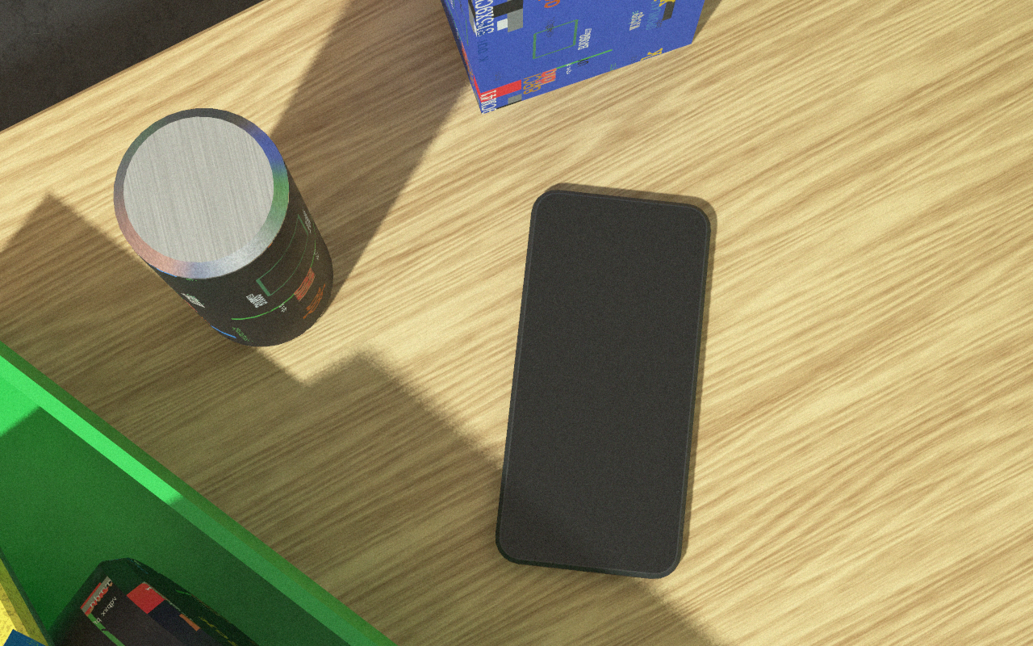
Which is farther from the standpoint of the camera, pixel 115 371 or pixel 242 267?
pixel 115 371

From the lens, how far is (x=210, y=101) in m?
0.64

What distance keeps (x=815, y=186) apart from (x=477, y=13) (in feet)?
0.56

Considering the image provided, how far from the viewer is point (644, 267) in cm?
62.2

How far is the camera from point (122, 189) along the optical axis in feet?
1.63

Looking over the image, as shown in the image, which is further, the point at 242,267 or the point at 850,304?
the point at 850,304

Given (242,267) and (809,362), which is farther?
(809,362)

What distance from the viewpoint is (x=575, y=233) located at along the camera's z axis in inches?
24.58

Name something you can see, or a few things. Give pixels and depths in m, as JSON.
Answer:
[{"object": "can", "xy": [224, 225], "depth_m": 0.496}]

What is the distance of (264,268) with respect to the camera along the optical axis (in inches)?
20.21

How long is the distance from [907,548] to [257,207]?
0.905 ft

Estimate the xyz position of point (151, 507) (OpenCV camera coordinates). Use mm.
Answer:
(-134, 68, 611)

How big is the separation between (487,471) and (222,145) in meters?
0.18

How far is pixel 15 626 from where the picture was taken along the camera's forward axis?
51.3 cm

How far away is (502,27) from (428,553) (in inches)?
7.64

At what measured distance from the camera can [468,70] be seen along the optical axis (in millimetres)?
632

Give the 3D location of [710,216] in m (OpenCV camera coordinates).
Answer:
(0.074, -0.041, 0.634)

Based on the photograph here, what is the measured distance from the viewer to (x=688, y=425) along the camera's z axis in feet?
2.01
